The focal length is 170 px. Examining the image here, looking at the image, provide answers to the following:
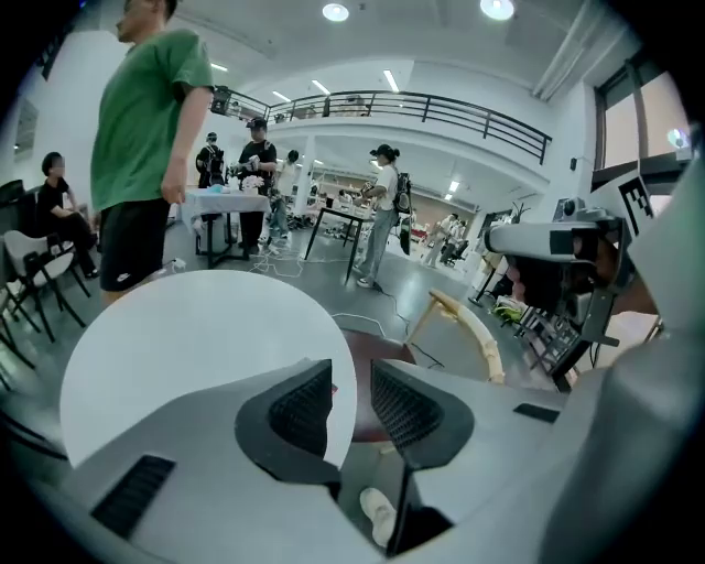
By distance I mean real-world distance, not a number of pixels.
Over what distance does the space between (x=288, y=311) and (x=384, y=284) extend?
208.5cm

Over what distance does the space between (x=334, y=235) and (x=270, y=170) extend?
2.500 meters

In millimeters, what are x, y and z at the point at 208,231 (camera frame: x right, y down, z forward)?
(-1449, -444, 1366)

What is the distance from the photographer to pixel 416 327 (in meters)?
0.699

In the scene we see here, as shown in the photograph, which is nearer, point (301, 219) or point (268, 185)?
point (268, 185)

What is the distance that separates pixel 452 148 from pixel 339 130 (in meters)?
2.901

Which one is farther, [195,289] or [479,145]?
[479,145]

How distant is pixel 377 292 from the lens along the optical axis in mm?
2097

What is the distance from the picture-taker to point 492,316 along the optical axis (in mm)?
2337

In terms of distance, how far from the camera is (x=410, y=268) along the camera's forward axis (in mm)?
3397

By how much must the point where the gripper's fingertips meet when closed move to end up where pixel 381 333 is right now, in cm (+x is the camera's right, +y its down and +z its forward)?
(26.6, 46.7, 132.8)

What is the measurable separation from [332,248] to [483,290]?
9.565ft

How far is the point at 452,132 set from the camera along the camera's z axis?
2478 millimetres

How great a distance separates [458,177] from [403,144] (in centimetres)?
202.5

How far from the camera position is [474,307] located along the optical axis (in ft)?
8.067

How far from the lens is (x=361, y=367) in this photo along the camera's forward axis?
0.555 m

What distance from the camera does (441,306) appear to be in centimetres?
60.1

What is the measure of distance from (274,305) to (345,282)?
1728 millimetres

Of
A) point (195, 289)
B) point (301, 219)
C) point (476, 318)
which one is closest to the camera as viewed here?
point (195, 289)

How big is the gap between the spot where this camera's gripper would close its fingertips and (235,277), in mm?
436

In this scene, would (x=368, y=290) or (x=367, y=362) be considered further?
(x=368, y=290)

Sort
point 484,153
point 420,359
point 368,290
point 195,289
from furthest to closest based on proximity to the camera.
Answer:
point 484,153, point 368,290, point 420,359, point 195,289

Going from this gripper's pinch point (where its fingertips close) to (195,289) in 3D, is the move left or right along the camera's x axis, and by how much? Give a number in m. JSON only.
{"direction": "left", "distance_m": 0.409}

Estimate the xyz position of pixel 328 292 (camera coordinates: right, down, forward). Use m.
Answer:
(-0.245, 0.187, 1.805)

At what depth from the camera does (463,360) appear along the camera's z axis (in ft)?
4.144

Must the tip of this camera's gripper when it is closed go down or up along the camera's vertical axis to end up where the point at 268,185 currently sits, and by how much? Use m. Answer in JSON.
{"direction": "up", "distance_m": 1.124}

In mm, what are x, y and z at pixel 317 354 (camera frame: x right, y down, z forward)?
(-64, 152, 301)
